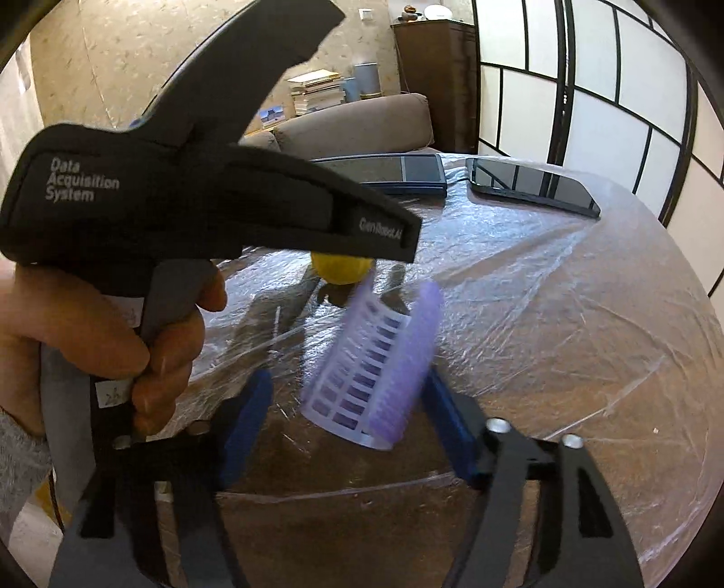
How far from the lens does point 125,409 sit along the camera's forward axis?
6.8cm

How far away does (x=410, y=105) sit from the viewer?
49.11 inches

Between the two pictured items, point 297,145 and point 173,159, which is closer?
point 173,159

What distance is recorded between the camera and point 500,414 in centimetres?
11.0

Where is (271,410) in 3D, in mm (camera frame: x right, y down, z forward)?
(-39, 54, 131)

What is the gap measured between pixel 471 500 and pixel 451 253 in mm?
151

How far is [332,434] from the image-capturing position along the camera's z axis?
0.119 meters

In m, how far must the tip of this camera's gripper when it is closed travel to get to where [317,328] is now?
0.042

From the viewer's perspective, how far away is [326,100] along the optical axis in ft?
3.852

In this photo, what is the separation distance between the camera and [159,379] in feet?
0.252

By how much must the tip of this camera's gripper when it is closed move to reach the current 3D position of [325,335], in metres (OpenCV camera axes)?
(-0.015, -0.019, 0.026)

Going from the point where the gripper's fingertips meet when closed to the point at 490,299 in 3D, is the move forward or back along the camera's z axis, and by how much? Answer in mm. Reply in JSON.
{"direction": "forward", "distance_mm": 23}

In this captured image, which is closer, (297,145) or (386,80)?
(297,145)

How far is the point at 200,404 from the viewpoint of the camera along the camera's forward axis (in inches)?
5.43

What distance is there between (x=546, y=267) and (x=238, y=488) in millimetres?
230

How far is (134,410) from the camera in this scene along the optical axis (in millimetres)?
71

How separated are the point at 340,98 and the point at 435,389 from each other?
5.239 feet

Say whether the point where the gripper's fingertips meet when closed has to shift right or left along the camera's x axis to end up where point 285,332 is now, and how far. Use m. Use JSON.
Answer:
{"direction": "left", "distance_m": 0.039}

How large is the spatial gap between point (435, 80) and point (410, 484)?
1853 mm

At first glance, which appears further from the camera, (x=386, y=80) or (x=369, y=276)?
(x=386, y=80)

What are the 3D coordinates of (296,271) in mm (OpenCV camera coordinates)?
(-37, -23, 193)

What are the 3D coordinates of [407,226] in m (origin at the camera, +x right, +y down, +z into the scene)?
(0.020, -0.027, 0.092)

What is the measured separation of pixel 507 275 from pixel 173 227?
0.590 ft

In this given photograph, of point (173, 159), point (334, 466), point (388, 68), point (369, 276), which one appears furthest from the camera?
point (388, 68)

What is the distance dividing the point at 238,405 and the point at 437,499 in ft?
0.296

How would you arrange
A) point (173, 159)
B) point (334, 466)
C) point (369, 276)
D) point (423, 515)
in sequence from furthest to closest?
1. point (369, 276)
2. point (334, 466)
3. point (423, 515)
4. point (173, 159)

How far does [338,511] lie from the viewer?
0.096 metres
